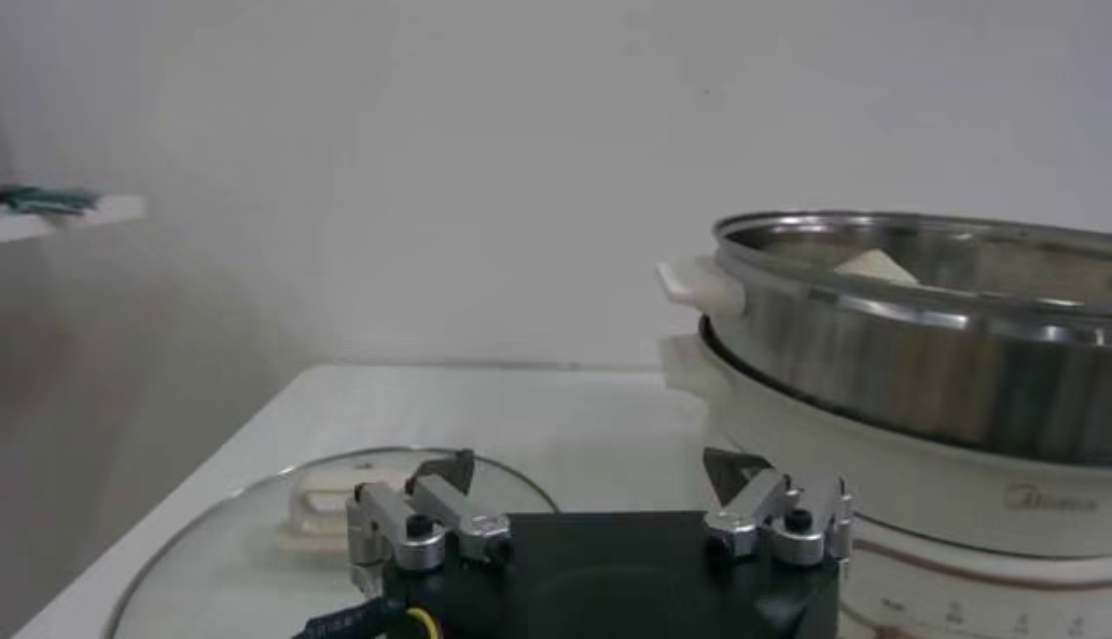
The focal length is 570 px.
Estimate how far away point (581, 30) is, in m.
0.592
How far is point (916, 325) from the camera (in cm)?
25.4
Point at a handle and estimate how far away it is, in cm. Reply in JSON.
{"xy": [701, 287], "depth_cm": 34.0}
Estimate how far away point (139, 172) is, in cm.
64.4
